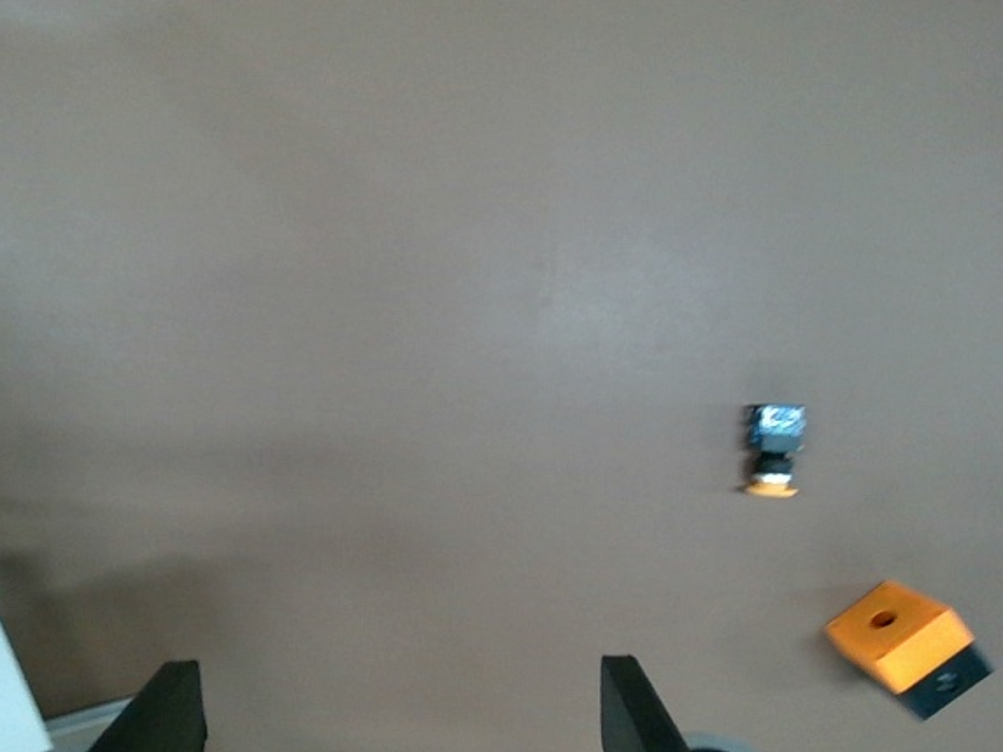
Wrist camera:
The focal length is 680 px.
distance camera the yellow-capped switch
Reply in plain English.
About 54.6 cm.
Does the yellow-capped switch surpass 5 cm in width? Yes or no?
yes
